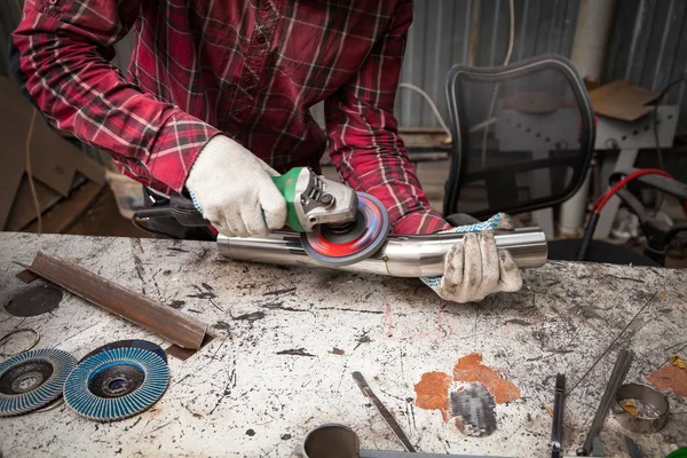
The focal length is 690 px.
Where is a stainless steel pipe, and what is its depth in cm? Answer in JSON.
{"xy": [389, 253], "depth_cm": 86.2}
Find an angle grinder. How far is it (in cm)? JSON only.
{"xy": [308, 215], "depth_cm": 81.6}
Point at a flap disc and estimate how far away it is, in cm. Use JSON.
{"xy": [116, 384], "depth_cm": 78.3}
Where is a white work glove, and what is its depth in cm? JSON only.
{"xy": [476, 265], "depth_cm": 82.5}
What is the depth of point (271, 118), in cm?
102.0
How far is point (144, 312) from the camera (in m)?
0.864
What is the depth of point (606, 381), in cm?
77.0
